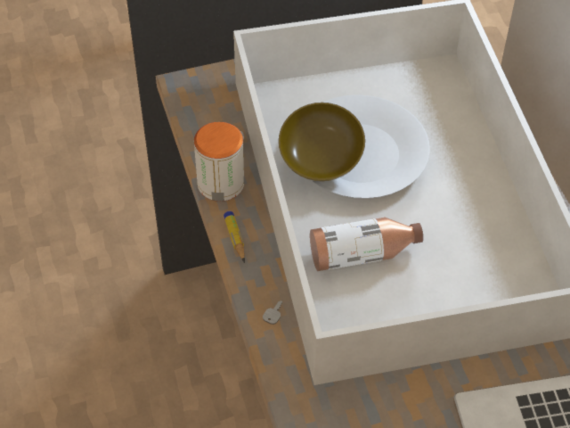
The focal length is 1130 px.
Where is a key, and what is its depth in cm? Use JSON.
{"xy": [272, 314], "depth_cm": 163.9}
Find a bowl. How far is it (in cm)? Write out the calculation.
Location: (321, 141)
Edge pixels: (279, 141), (364, 141)
Size in the image = 364 - 279 = 85 px
Actual size ~ 13.4 cm
Distance from the camera = focal length * actual size / size in the image = 1130 * 13.4 / 85 = 178.1 cm
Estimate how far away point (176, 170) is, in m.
2.385
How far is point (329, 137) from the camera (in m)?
1.804
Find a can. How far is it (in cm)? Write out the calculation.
Location: (219, 160)
Edge pixels: (217, 122), (220, 200)
Size in the image = sqrt((220 - 217)**2 + (200 - 122)**2) = 78 px
Actual size ~ 12.5 cm
Distance from the camera = focal length * actual size / size in the image = 1130 * 12.5 / 78 = 181.1 cm
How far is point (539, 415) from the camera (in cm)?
153.0
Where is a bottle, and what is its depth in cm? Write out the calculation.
Location: (361, 242)
Edge pixels: (311, 250), (422, 232)
Size in the image = sqrt((422 - 311)**2 + (250 - 232)**2) = 112 px
Actual size ~ 16.8 cm
Distance from the camera = focal length * actual size / size in the image = 1130 * 16.8 / 112 = 169.5 cm
